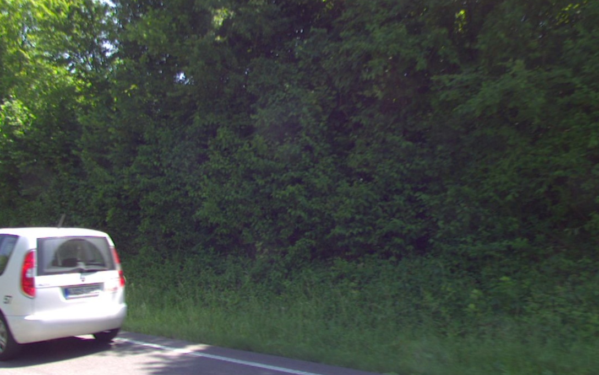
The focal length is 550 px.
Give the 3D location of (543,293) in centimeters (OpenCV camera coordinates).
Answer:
(369, 158, 879)

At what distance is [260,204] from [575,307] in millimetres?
6712

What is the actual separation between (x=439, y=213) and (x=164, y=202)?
26.0ft

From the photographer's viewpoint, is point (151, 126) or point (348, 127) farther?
point (151, 126)

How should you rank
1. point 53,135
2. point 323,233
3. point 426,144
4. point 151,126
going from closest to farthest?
point 426,144 → point 323,233 → point 151,126 → point 53,135

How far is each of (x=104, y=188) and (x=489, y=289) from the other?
11.3 metres

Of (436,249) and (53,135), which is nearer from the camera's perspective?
(436,249)

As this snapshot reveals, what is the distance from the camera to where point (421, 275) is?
9.85 meters

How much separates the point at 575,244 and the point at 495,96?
280 centimetres

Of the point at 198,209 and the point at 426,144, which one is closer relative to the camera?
the point at 426,144

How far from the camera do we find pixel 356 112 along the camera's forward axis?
44.1 ft

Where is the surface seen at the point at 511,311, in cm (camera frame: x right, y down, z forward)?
(313, 180, 851)

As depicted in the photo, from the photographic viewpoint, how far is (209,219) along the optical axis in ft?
44.0

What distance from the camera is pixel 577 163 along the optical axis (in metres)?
9.05

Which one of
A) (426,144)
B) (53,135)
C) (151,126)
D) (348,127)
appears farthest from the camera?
(53,135)

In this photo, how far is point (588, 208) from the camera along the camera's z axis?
1007 cm

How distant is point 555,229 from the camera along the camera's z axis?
9.72m

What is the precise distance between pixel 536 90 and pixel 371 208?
11.4ft

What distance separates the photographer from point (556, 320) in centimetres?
760

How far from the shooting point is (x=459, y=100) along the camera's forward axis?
10.8m

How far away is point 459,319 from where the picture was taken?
8.68 meters

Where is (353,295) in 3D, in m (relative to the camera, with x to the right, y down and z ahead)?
(0.98, 1.96, 10.32)

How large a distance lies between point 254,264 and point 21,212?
42.6 feet
